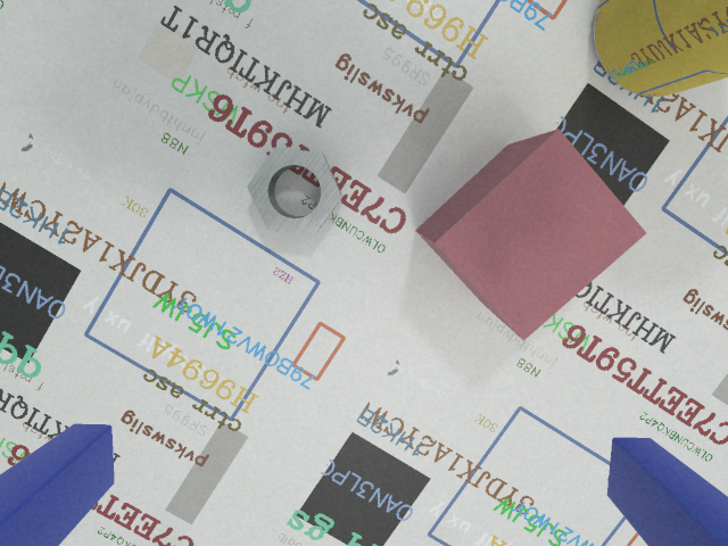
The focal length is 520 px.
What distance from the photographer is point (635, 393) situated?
0.777 ft

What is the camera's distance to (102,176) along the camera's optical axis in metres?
0.218

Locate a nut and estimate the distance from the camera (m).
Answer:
(267, 191), 0.204 m

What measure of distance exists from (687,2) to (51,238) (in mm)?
245

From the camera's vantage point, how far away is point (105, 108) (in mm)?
214

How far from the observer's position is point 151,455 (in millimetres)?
238

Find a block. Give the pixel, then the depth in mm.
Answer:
(531, 230), 169 mm

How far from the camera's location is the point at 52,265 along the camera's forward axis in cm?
22.4

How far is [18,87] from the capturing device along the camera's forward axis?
21.2 centimetres

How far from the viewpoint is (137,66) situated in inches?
8.34

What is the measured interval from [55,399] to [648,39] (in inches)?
10.83

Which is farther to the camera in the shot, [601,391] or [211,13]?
[601,391]

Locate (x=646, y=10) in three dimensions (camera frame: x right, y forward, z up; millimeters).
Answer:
(93, 172, 86)

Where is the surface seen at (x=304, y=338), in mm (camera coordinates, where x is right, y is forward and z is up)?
(-26, 230, -29)

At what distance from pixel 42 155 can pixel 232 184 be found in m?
0.079

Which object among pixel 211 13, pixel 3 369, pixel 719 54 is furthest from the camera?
pixel 3 369

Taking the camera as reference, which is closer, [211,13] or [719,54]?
[719,54]

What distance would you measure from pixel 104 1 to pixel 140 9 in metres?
0.014

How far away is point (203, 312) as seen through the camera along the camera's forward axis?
22.8 cm
